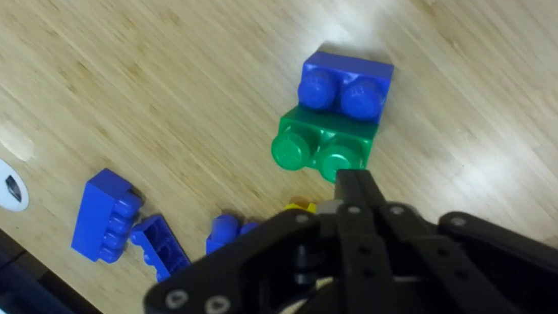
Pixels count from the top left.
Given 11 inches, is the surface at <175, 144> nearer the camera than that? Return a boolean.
false
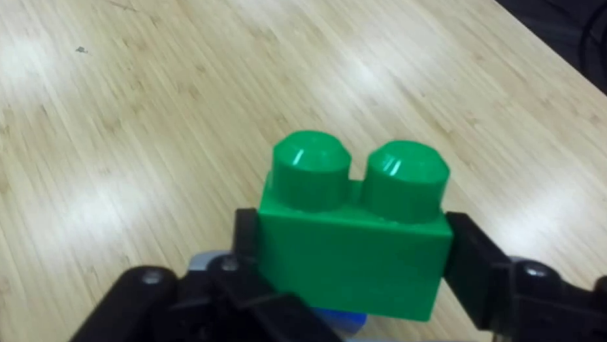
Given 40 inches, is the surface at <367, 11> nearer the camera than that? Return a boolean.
true
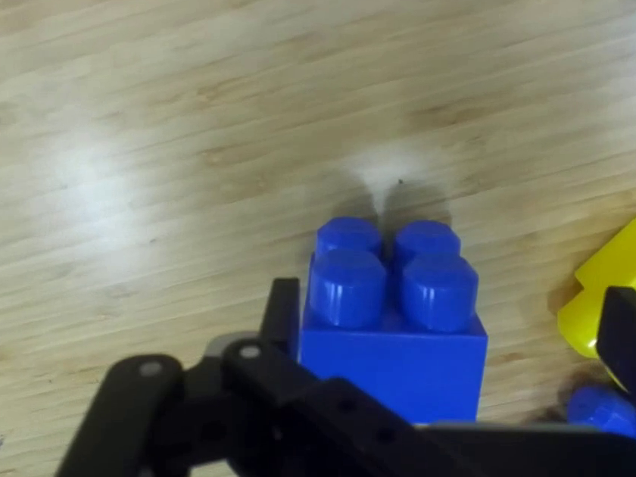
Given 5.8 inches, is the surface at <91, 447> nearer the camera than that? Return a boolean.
true
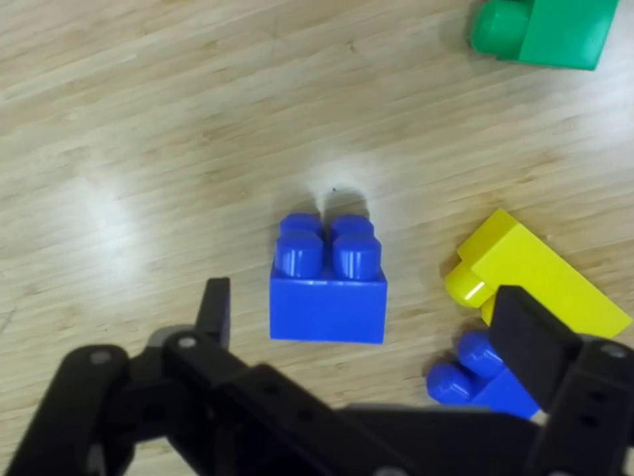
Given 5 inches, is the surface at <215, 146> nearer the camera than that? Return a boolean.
false
